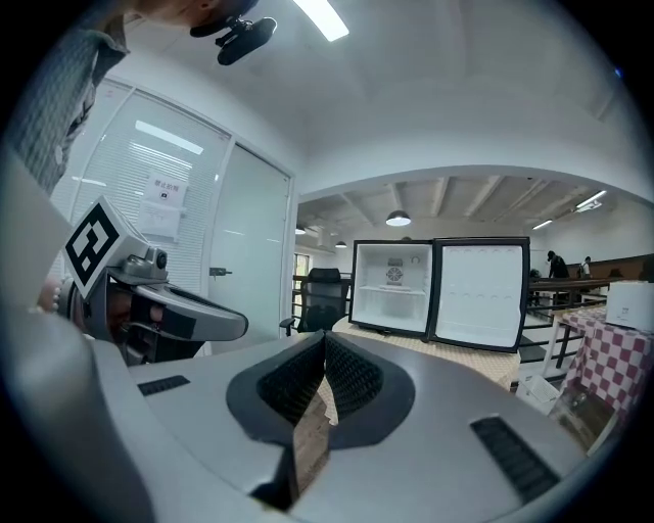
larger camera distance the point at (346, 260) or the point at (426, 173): The point at (346, 260).
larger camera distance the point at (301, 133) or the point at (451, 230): The point at (451, 230).
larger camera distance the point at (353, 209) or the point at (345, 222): The point at (345, 222).
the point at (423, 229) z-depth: 13.6 feet.
